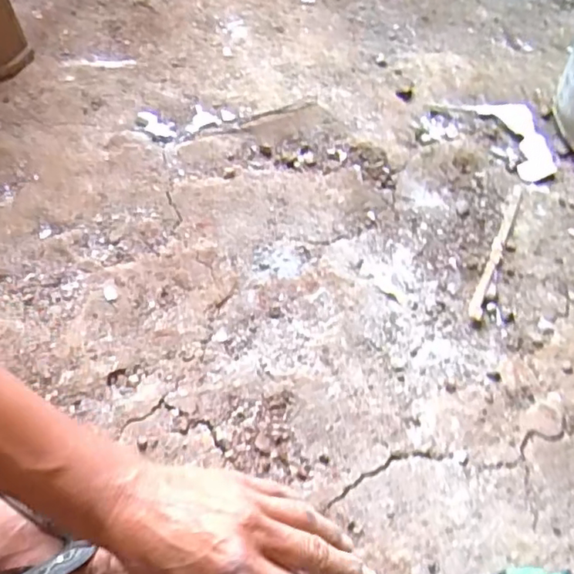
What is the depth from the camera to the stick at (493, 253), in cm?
65.2
